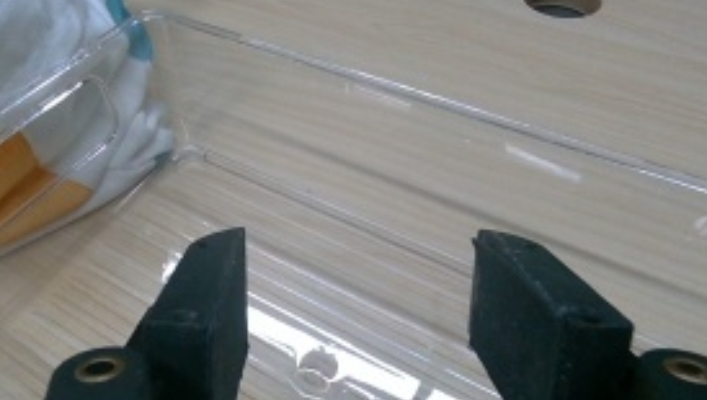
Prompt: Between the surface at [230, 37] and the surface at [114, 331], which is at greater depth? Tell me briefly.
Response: I think the surface at [230, 37].

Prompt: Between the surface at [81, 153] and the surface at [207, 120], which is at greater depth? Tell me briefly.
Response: I think the surface at [207, 120].

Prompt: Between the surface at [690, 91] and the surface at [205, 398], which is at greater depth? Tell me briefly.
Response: I think the surface at [690, 91].

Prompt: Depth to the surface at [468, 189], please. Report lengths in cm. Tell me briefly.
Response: About 27.0 centimeters from the camera.

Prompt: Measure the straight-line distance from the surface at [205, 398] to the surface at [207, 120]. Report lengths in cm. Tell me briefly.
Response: Approximately 25.6 centimeters.

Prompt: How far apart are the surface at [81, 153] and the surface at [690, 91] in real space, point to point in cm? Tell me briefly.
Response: Roughly 31.5 centimeters in a straight line.

